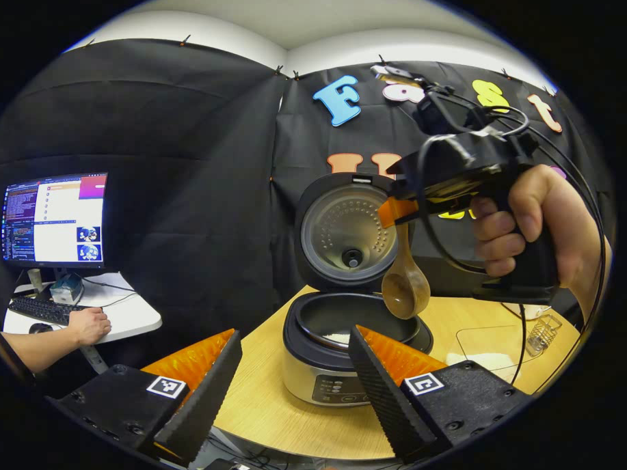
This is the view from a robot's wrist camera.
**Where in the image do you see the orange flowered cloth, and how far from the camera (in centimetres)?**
I can't see the orange flowered cloth here.

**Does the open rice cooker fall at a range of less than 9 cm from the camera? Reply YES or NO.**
NO

